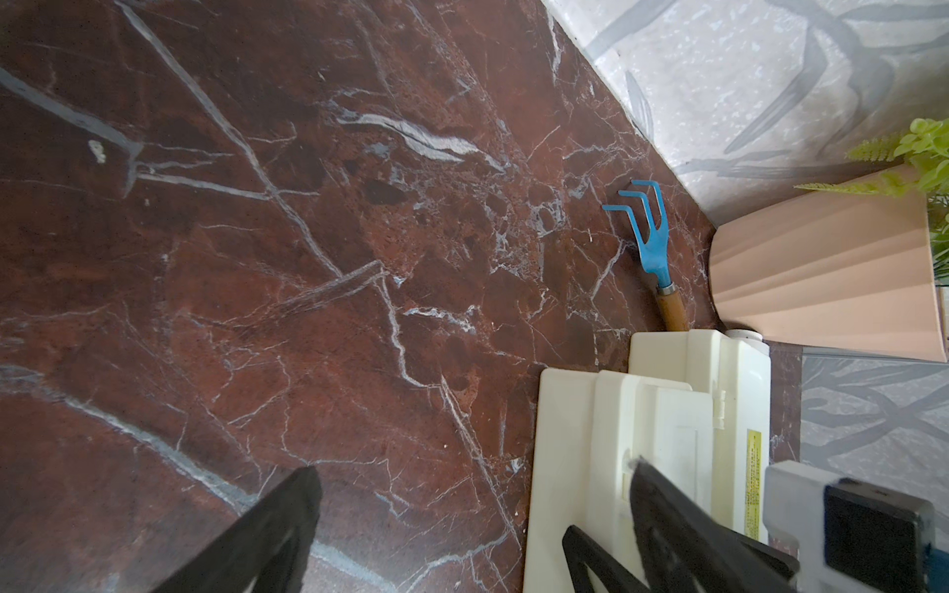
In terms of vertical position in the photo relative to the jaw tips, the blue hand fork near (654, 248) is further up.
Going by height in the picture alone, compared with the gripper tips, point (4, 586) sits lower.
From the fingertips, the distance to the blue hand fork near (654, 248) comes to 32.7 cm.
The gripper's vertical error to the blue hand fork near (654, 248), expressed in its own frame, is 2.7 cm down.
